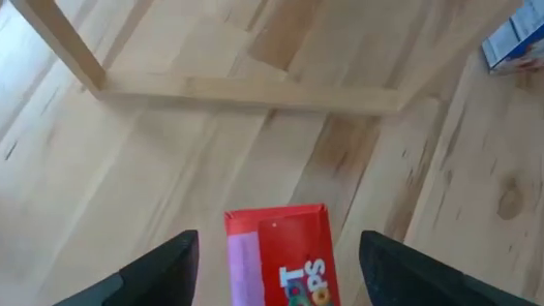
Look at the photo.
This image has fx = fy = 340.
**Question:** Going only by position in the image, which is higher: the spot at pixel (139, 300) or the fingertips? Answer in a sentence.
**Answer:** In the image, the fingertips appear higher than the spot at pixel (139, 300).

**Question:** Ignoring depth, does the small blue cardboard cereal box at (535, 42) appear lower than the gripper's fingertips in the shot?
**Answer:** No.

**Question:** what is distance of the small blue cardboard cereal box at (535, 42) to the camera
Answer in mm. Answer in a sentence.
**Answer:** By my estimate, the small blue cardboard cereal box at (535, 42) is 237 mm from the camera.

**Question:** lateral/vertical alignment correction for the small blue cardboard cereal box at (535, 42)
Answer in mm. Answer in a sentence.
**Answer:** Pointing the fingers straight at the small blue cardboard cereal box at (535, 42) calls for a shift of 190 mm right and 73 mm up.

